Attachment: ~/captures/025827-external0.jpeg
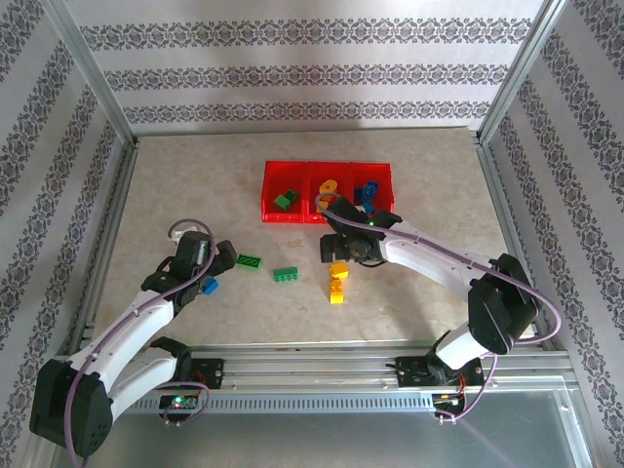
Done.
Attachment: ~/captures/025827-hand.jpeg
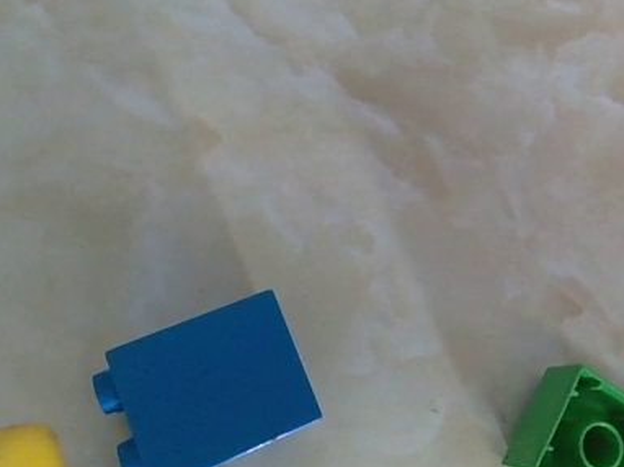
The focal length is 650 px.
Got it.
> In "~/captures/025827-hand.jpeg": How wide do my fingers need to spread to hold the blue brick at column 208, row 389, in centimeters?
4 centimetres
